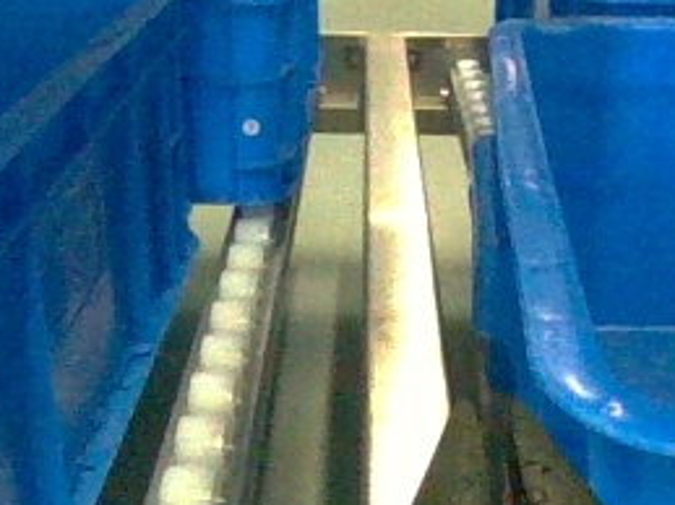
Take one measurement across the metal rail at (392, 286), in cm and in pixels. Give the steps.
Actual span ≈ 3.7 cm
Edge pixels: (366, 286), (433, 286)
Span in the image = 433 − 366 = 67 px
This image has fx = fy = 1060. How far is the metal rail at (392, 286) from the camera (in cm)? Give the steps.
Depth = focal length × actual span / span in the image = 1060 × 3.7 / 67 = 58.5 cm
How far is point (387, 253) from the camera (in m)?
0.613
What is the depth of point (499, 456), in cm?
9.9
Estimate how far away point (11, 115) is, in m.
0.335
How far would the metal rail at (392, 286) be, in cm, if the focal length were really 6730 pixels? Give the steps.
Depth = focal length × actual span / span in the image = 6730 × 3.7 / 67 = 371.7 cm
